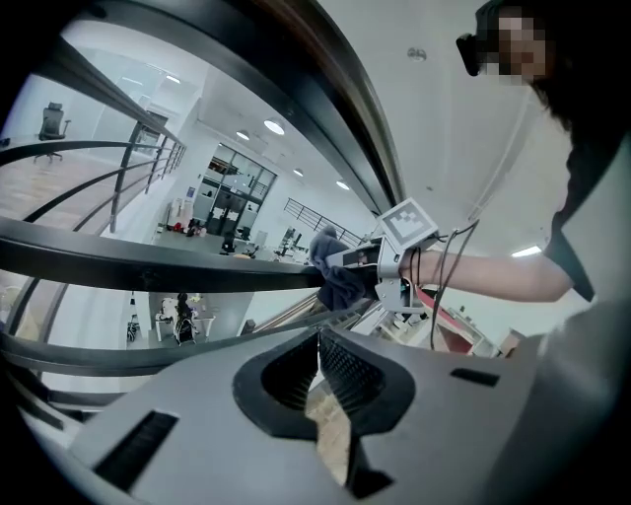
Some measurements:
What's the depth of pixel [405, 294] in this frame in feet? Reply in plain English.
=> Pixel [405, 294] appears at a camera distance of 0.7 feet.
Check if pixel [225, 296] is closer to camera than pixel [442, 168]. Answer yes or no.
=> No.
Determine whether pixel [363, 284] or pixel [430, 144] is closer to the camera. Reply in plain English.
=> Looking at pixel [363, 284] and pixel [430, 144], what sits nearer the lens is pixel [363, 284].
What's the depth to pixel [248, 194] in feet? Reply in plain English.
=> In this image, the depth of pixel [248, 194] is roughly 25.0 feet.
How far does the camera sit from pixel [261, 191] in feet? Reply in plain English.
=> The distance from the camera to pixel [261, 191] is 26.4 feet.
